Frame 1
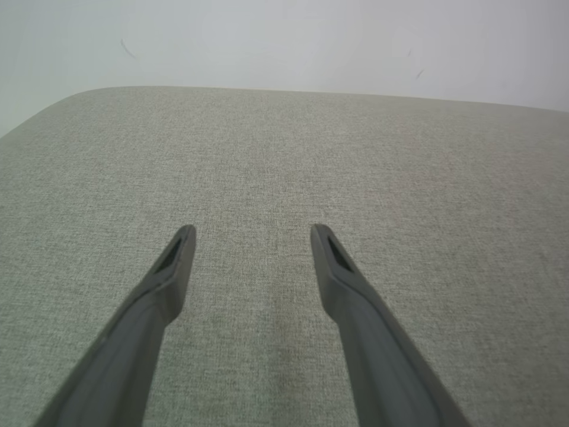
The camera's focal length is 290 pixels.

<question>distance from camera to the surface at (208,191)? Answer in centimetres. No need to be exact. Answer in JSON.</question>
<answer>{"value_cm": 21}</answer>
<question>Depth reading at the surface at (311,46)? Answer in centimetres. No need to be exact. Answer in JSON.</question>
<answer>{"value_cm": 55}</answer>
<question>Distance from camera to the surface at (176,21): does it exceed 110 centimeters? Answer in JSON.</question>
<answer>{"value": false}</answer>
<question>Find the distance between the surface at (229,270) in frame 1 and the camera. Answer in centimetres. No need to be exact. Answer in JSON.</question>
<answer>{"value_cm": 16}</answer>
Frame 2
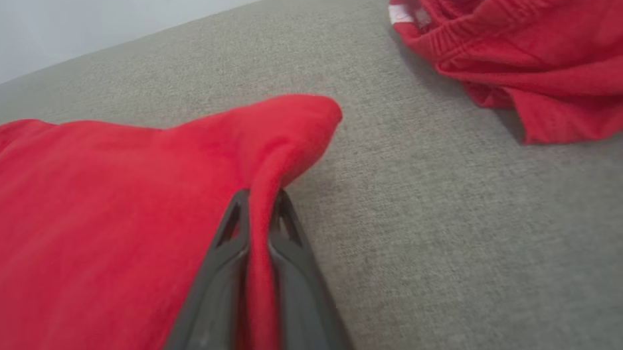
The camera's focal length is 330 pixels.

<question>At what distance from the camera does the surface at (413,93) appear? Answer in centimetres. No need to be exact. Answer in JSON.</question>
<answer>{"value_cm": 19}</answer>
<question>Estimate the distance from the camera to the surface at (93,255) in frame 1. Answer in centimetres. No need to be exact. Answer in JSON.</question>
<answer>{"value_cm": 16}</answer>
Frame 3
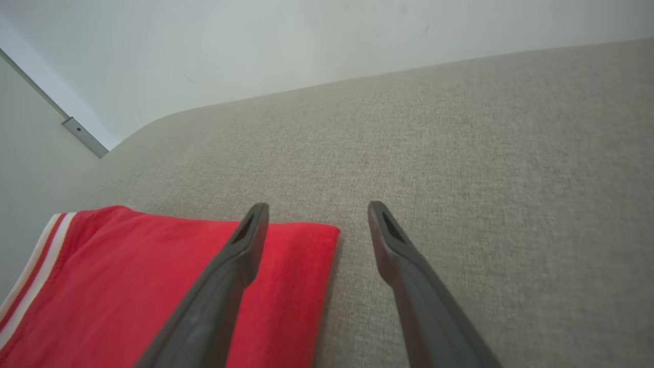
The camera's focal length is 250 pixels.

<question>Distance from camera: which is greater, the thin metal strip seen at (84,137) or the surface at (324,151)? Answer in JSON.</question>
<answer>{"value": "thin metal strip seen at (84,137)"}</answer>
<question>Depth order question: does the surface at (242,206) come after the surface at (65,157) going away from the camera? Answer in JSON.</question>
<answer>{"value": false}</answer>
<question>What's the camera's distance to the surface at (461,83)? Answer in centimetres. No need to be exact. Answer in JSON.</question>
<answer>{"value_cm": 22}</answer>
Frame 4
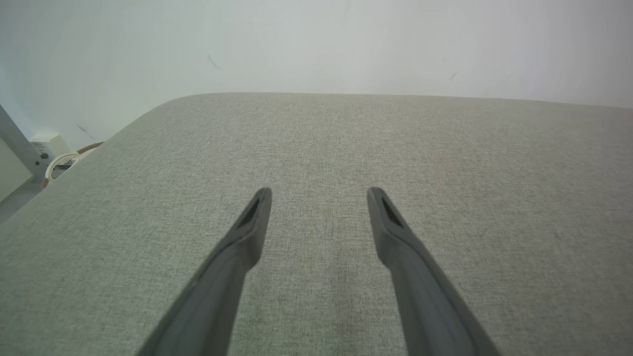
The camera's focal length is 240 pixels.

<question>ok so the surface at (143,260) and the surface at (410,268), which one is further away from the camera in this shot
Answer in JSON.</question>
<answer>{"value": "surface at (143,260)"}</answer>
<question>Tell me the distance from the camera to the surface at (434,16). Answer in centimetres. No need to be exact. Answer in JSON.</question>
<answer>{"value_cm": 49}</answer>
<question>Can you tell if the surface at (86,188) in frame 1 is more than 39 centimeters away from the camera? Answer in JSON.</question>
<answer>{"value": false}</answer>
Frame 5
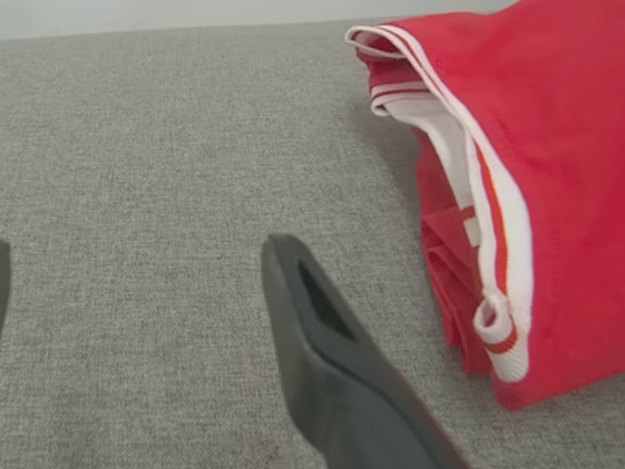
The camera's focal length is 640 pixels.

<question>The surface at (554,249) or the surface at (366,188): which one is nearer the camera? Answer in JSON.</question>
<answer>{"value": "surface at (554,249)"}</answer>
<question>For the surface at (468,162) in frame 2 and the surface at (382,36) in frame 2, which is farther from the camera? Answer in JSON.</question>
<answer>{"value": "surface at (382,36) in frame 2"}</answer>
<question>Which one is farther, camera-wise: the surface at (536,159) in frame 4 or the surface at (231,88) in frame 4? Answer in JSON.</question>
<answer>{"value": "surface at (231,88) in frame 4"}</answer>
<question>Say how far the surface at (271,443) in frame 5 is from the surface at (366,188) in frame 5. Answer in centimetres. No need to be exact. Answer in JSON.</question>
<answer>{"value_cm": 12}</answer>
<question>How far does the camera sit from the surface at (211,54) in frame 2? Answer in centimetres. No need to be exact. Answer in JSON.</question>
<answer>{"value_cm": 26}</answer>
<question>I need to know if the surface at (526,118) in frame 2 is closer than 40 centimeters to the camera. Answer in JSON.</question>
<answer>{"value": true}</answer>
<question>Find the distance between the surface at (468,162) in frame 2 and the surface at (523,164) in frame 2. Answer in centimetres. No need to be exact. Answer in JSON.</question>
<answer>{"value_cm": 2}</answer>
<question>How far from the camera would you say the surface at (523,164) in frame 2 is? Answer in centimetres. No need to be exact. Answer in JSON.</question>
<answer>{"value_cm": 15}</answer>
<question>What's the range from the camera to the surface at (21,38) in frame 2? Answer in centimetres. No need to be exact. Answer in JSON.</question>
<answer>{"value_cm": 47}</answer>
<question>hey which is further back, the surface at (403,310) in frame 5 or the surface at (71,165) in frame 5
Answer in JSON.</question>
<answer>{"value": "surface at (71,165) in frame 5"}</answer>
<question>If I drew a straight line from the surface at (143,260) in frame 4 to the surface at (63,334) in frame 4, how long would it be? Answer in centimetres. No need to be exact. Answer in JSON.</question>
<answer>{"value_cm": 6}</answer>
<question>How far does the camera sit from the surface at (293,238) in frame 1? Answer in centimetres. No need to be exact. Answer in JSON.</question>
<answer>{"value_cm": 18}</answer>
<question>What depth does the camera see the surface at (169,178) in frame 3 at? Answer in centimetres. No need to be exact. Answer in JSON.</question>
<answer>{"value_cm": 26}</answer>
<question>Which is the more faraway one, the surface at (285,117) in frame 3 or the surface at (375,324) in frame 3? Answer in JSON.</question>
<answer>{"value": "surface at (285,117) in frame 3"}</answer>
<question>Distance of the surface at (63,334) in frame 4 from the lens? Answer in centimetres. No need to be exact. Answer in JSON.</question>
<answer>{"value_cm": 13}</answer>
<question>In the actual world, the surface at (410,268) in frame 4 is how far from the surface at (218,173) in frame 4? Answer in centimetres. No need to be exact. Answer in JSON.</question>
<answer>{"value_cm": 20}</answer>
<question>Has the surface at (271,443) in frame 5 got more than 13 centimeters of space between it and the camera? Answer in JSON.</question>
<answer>{"value": true}</answer>
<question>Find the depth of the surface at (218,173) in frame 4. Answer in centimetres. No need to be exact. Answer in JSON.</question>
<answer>{"value_cm": 23}</answer>
